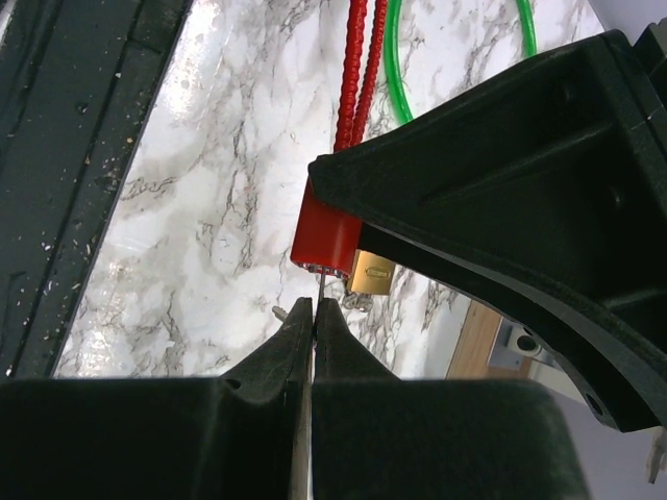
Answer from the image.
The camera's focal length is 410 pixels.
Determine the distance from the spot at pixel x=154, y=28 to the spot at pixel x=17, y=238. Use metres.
0.174 m.

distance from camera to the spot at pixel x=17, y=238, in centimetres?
26.6 cm.

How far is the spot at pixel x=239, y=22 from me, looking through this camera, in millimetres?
322 mm.

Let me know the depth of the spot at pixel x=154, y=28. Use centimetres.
29.5 cm.

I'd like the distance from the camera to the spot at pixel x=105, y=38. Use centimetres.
27.4 cm.

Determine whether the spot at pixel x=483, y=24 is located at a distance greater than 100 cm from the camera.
No.

